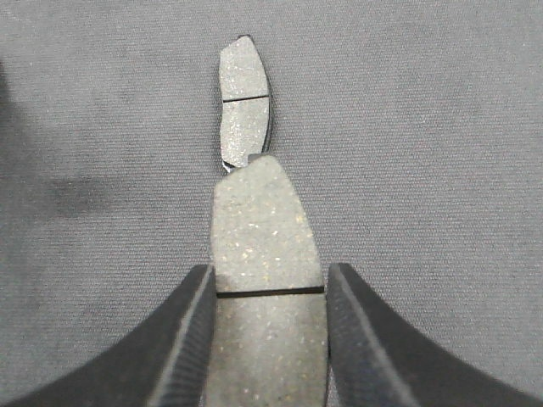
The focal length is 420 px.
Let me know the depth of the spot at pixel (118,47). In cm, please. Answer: 32.7
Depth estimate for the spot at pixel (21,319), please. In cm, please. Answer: 28.3
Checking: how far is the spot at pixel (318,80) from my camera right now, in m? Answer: 0.305
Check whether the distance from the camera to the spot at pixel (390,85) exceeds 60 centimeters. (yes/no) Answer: no
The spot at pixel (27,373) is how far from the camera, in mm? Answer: 274
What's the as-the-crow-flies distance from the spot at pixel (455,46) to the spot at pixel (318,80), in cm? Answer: 10.0
